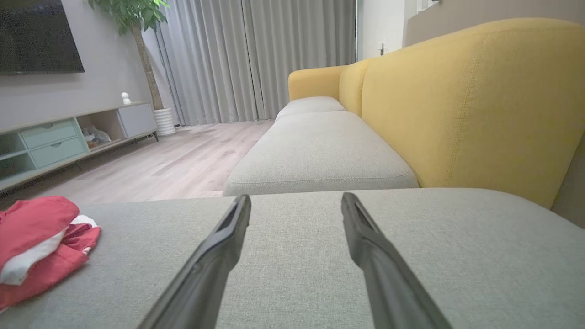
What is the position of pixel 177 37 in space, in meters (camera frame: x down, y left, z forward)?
(-2.155, 1.711, 3.265)

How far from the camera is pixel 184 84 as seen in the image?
3526 millimetres

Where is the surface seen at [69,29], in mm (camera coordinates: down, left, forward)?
(-1455, 2117, 1994)

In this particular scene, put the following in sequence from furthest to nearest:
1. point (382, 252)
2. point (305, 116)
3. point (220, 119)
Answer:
point (220, 119)
point (305, 116)
point (382, 252)

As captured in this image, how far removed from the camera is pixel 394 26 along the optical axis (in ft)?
5.391

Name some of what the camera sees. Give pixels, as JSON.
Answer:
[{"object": "garment", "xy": [36, 237]}]

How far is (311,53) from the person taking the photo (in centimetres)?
323.7

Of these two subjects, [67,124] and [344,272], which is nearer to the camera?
[344,272]

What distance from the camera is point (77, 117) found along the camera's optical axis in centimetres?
210.3

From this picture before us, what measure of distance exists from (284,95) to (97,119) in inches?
93.46

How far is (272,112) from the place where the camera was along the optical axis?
361.2cm

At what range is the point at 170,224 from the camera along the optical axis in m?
0.381

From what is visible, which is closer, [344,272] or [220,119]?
[344,272]

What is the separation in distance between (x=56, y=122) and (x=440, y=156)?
8.343 feet

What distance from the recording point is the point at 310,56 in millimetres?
3259

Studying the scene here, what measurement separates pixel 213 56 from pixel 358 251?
3.973 metres

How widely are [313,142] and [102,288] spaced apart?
0.685 meters

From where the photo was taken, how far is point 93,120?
2291 millimetres
